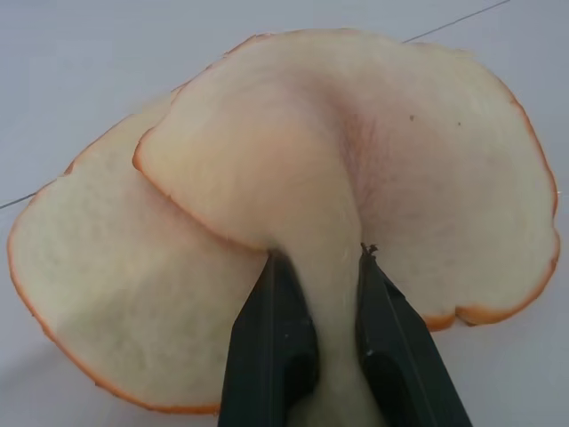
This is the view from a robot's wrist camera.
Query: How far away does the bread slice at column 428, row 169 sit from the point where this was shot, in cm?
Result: 10.8
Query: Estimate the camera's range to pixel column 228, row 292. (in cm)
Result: 8.9
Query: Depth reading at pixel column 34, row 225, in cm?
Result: 10.6
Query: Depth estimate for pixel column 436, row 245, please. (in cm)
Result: 9.8
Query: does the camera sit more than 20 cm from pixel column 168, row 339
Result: No.
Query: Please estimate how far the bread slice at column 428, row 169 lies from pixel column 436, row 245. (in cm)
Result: 2.5
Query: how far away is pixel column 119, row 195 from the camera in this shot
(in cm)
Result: 10.6
